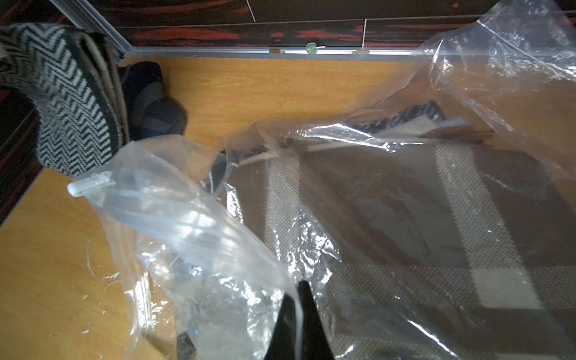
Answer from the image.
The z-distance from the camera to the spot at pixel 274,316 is 14 cm.
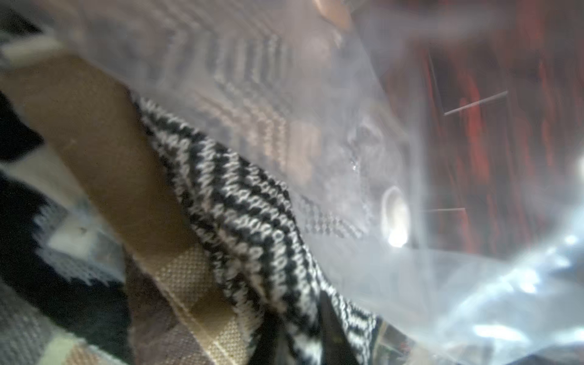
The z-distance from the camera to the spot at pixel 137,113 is 10 cm.
